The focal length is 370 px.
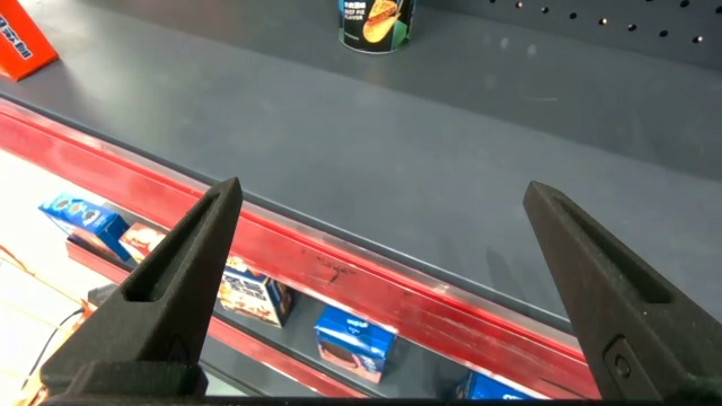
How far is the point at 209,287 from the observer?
3.76 inches

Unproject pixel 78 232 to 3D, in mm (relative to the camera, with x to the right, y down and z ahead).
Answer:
(-414, 45, 538)

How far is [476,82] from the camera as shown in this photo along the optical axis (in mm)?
278

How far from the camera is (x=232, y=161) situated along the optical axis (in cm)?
23.1

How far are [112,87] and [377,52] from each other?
0.674 ft

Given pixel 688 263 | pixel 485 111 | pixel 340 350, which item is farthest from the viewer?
pixel 340 350

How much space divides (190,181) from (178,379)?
0.180 meters

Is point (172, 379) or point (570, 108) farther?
point (570, 108)

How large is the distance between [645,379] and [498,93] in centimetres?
23.6

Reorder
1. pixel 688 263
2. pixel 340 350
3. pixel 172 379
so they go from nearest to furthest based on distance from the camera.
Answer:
pixel 172 379 < pixel 688 263 < pixel 340 350

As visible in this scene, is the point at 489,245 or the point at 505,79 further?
the point at 505,79

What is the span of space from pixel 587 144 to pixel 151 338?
10.47 inches

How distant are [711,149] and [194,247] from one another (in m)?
0.314

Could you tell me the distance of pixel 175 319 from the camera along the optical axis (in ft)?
0.250

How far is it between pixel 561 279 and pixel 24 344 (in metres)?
1.335

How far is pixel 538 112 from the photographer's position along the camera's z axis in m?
0.260

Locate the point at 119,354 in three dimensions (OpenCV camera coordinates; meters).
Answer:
(-0.042, 0.027, 0.063)

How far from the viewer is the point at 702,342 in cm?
6.7

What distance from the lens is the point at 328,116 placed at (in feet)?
0.835

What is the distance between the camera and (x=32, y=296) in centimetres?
101.6

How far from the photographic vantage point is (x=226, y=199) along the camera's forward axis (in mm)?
108

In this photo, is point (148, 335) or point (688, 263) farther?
point (688, 263)

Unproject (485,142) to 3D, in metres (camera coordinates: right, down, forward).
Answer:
(0.082, -0.039, 0.241)
